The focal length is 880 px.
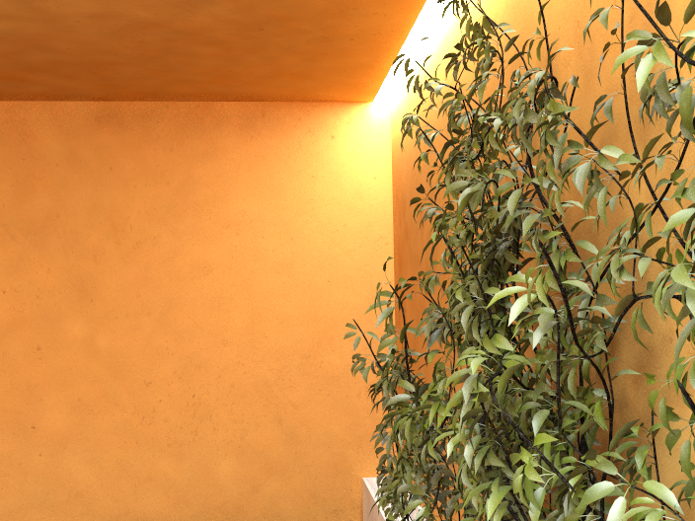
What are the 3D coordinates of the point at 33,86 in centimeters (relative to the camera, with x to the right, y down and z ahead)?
(-196, -108, 552)

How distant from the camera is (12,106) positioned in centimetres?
590

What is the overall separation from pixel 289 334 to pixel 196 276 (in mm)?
744

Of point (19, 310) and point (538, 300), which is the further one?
point (19, 310)

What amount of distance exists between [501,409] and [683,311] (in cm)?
43

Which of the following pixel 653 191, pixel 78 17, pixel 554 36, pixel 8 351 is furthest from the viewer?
pixel 8 351

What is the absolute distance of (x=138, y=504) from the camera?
5.85 m

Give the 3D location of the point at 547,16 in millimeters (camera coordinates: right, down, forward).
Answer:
(618, -754, 2735)

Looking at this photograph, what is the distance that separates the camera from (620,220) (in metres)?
2.18

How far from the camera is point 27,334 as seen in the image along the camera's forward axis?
5.84 metres

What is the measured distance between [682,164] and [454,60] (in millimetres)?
1287

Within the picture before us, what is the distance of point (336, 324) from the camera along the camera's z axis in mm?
6026

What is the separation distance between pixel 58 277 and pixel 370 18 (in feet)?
9.44

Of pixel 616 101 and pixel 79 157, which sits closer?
pixel 616 101

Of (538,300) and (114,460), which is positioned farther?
(114,460)

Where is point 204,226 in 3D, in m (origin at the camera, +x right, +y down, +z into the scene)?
(-0.97, -0.23, 5.98)

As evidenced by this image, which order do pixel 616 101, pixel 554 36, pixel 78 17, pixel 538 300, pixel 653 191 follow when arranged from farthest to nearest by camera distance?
pixel 78 17
pixel 554 36
pixel 616 101
pixel 538 300
pixel 653 191

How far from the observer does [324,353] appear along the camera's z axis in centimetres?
601

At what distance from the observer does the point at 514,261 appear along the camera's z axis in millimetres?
2196

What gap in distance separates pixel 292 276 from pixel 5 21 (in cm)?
250

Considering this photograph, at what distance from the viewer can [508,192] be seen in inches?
90.8

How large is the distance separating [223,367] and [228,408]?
0.91 feet

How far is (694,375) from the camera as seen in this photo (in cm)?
147
